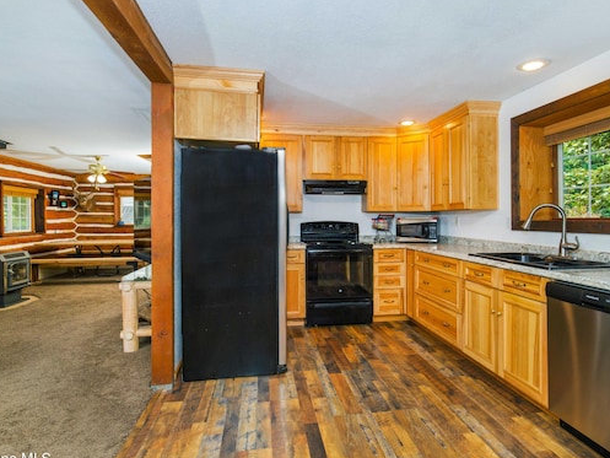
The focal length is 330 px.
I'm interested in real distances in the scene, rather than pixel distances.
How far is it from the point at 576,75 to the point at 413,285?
2330 millimetres

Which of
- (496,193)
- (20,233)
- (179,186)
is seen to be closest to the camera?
(179,186)

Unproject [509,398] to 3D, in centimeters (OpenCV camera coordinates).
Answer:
(137, 113, 220)

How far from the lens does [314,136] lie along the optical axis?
12.8 feet

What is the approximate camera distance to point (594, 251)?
223 cm

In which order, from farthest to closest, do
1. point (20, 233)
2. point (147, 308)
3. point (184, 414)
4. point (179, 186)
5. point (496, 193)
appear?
point (20, 233) > point (147, 308) > point (496, 193) > point (179, 186) > point (184, 414)

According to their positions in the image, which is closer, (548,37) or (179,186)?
(548,37)

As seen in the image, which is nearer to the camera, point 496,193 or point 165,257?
point 165,257

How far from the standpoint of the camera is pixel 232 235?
8.25ft

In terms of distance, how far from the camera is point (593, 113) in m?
2.34

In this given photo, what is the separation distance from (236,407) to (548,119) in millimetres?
3228

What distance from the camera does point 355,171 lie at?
3963 millimetres

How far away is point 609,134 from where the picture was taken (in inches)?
91.1

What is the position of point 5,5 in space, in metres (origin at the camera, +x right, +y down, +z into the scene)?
(-1.56, -1.17, 1.76)

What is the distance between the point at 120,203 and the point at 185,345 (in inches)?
259

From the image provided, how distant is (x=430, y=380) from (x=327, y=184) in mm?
2297

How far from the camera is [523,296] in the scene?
6.91 feet

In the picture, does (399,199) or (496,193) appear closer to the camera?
(496,193)

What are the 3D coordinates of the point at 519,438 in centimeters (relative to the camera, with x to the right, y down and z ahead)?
(117, 114, 180)

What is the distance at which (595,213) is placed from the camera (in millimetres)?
2397

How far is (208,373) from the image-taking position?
2535 millimetres

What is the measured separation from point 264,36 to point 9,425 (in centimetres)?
279

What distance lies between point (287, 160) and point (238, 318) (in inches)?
79.4
